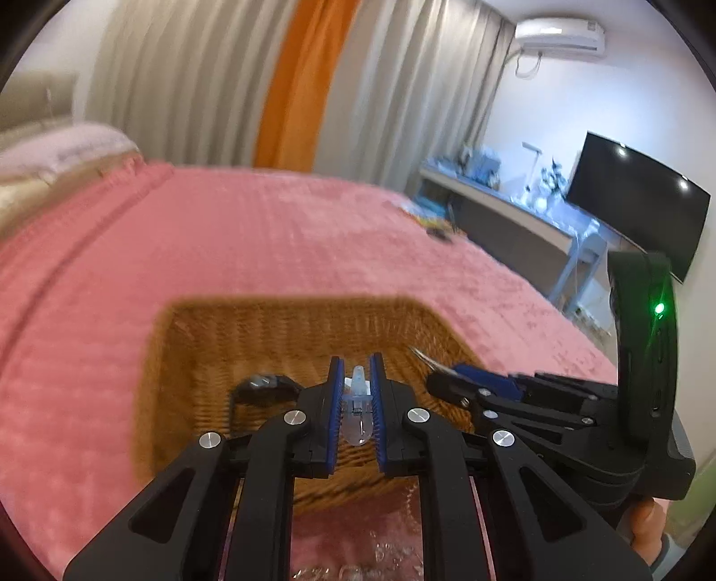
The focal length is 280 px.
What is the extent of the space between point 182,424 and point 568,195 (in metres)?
2.012

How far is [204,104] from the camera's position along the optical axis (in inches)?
48.08

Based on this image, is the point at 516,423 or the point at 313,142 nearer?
the point at 516,423

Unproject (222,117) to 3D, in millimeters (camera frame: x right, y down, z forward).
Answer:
(-863, -1134, 1327)

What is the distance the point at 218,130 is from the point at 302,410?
1.906 metres

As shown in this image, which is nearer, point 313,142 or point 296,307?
point 296,307

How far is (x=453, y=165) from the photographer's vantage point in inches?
77.52

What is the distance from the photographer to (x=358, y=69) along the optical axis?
144.4 centimetres

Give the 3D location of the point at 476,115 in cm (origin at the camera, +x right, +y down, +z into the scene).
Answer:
(104.6, -158.3, 188.1)

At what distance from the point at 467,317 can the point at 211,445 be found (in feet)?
1.452

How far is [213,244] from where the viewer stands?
17.53 inches

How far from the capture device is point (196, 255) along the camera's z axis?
0.399m

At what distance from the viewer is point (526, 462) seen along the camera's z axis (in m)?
0.052

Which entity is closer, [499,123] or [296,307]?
[296,307]

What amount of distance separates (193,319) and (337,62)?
78.25 inches

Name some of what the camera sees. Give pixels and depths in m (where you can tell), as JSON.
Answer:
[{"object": "TV", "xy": [636, 201]}, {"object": "black bracelet", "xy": [264, 387]}, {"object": "brown wicker basket", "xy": [193, 340], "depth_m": 0.224}, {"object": "clear pale-blue hair clip", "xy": [357, 411]}]

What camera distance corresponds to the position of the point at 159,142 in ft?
4.066

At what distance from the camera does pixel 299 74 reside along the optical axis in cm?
130.8
